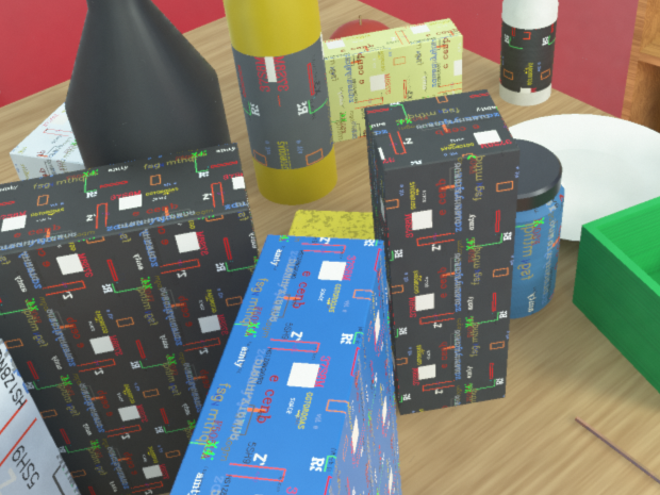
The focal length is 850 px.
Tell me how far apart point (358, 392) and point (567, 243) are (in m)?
0.406

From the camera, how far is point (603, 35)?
226.0 cm

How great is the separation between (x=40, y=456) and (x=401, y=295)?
220 mm

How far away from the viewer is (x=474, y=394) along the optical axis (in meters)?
0.580

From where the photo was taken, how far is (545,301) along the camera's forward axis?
639 millimetres

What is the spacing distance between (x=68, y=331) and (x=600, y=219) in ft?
1.216

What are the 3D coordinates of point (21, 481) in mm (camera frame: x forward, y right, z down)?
(430, -155, 118)

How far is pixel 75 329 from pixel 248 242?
10.6 cm

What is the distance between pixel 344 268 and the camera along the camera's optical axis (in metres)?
0.384

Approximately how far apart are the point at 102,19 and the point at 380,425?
0.253 meters

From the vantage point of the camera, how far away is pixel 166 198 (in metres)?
0.436

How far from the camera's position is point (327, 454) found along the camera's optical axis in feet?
1.012

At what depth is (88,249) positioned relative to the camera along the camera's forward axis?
0.421 meters

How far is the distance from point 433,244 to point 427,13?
2.094 m

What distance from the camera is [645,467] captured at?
0.531 meters

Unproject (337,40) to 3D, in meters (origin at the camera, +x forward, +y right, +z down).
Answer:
(0.818, 0.008, -0.198)

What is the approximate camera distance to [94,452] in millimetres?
517

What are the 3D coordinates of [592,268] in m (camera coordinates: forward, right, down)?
(0.607, 0.189, 0.015)
